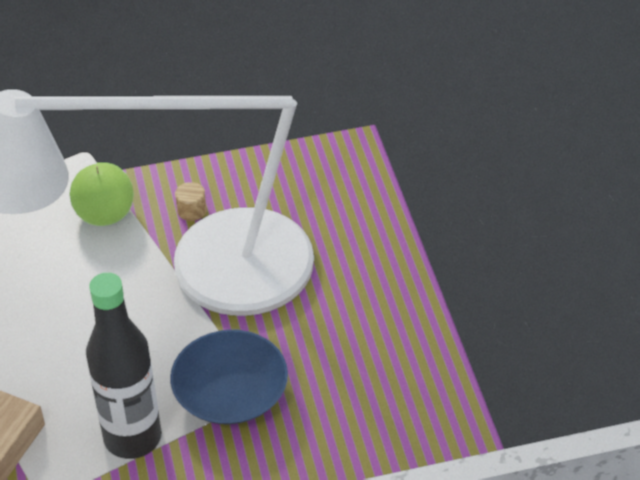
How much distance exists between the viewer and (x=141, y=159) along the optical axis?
2.953m

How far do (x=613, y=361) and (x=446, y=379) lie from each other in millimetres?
1076

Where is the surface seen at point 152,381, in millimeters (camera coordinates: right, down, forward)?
(-162, 137, 1475)

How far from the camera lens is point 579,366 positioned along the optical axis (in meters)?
2.592

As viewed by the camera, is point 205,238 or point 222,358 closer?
point 222,358

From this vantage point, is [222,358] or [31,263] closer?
[222,358]

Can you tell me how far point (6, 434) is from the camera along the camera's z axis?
1.508m

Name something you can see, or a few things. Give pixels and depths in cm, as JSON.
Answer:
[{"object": "bottle", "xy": [121, 374], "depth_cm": 142.6}]

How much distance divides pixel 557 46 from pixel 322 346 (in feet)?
5.574

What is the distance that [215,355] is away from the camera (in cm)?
160.1

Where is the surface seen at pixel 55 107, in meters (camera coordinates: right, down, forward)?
(-0.255, -0.128, 1.468)

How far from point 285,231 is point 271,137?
129.4 cm

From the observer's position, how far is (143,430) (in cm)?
149.9

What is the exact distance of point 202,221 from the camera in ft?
5.655

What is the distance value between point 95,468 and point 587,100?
1783 millimetres

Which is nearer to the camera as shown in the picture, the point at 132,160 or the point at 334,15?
the point at 132,160

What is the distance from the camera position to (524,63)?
3.129 m

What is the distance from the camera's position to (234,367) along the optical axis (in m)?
1.598
